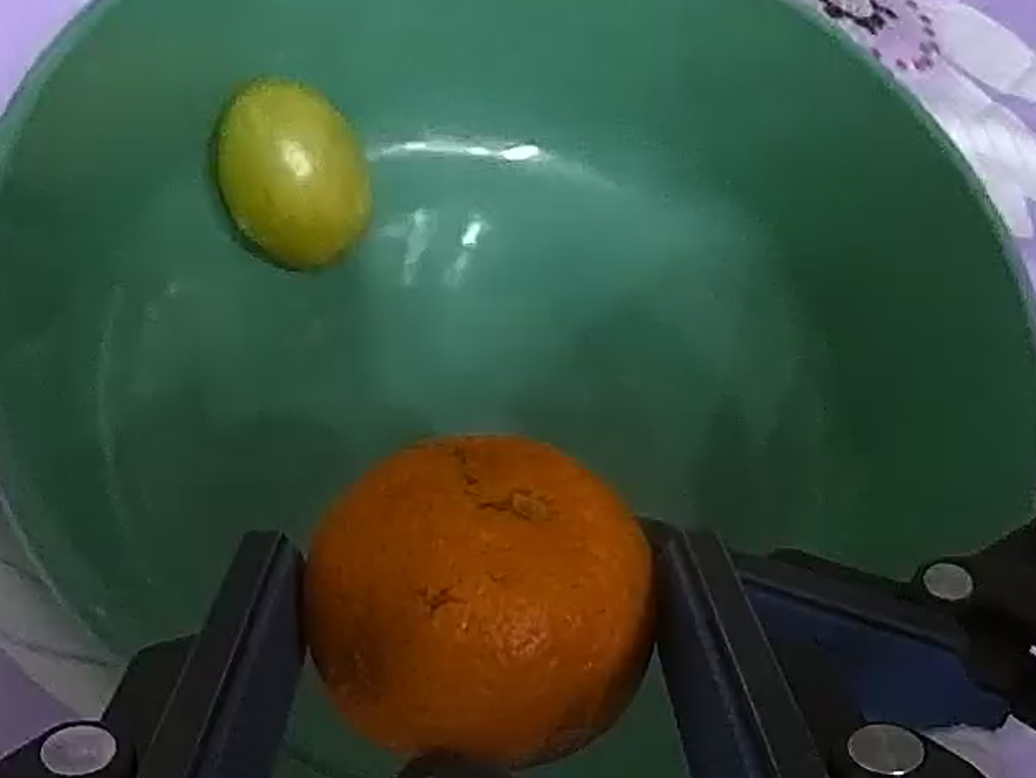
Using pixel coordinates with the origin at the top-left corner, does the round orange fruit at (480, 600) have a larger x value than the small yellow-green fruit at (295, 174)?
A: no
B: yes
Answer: B
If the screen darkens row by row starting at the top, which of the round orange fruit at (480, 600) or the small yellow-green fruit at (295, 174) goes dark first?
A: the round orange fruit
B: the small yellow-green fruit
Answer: B
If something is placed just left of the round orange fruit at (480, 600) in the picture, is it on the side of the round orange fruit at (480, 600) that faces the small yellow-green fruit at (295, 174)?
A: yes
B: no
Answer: A
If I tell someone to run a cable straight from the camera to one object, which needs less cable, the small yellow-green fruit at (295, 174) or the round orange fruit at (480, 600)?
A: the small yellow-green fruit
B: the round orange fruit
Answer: B
